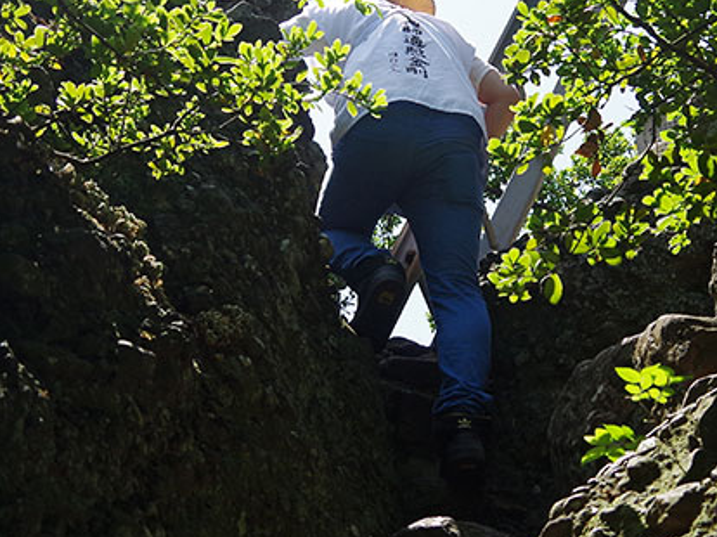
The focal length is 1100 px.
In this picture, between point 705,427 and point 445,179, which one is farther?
point 445,179

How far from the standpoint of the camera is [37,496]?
2670 millimetres

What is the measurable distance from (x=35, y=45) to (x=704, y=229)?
10.6 ft

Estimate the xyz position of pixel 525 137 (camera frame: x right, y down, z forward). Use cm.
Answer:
(52, -41, 338)

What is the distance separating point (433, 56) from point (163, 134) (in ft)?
9.01

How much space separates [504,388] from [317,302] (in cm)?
102

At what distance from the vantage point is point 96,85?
10.8ft

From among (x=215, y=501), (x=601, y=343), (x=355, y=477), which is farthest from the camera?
(x=601, y=343)

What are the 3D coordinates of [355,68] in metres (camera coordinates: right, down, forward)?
(-0.01, -1.09, 5.90)

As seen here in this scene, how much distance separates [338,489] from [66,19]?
1942 mm

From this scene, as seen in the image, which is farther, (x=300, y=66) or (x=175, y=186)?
(x=300, y=66)

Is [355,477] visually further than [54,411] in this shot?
Yes

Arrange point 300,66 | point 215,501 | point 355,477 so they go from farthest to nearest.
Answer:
point 300,66 > point 355,477 > point 215,501

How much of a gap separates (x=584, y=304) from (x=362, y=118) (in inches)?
56.9

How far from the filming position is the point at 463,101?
5.70 m

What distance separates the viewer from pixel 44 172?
3499mm

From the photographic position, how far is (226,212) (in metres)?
4.48

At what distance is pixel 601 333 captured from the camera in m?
5.22

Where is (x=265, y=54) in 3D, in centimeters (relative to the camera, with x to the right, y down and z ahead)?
(-28, -65, 329)

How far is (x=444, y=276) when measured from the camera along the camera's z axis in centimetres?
543

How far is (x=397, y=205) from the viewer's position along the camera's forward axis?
590 cm

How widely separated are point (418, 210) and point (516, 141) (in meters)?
2.28

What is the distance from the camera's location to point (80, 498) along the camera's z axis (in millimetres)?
2763
